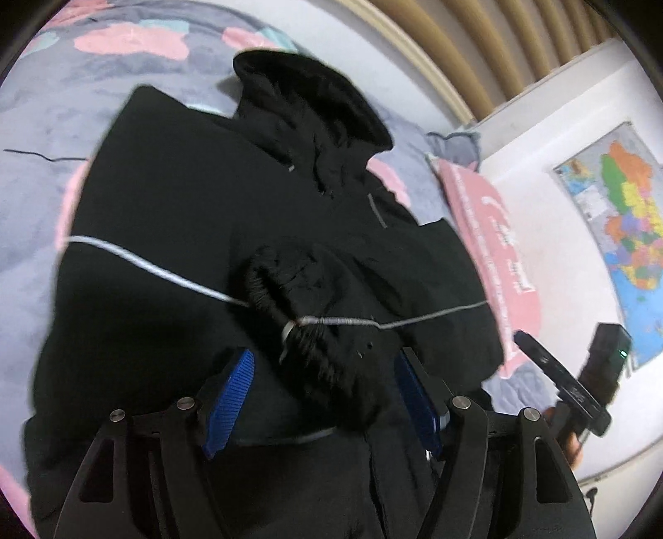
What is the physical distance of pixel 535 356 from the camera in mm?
198

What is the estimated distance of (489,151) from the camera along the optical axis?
2.565ft

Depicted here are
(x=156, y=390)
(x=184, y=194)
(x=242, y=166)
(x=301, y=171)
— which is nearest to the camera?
(x=156, y=390)

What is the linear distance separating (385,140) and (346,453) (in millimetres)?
437

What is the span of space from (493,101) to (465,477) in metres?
1.198

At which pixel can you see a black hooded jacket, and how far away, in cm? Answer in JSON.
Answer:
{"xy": [166, 207], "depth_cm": 13.5}

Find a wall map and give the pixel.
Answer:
(622, 232)

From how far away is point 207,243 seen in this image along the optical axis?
5.97 inches

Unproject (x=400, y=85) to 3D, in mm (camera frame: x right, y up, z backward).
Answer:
(250, 682, -672)

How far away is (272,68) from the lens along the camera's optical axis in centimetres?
26.6

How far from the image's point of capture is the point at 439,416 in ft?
0.217

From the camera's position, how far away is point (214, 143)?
17.8 centimetres

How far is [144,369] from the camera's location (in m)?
0.096

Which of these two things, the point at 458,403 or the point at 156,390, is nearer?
the point at 458,403

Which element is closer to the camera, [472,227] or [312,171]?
[312,171]

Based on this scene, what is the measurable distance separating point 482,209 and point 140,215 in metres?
0.840

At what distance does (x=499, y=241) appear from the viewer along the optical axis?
0.640 metres

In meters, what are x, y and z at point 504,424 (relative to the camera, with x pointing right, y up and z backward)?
(0.060, -0.049, -0.062)

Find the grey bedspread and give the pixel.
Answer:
[42, 116]

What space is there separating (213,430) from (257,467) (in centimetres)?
7.5
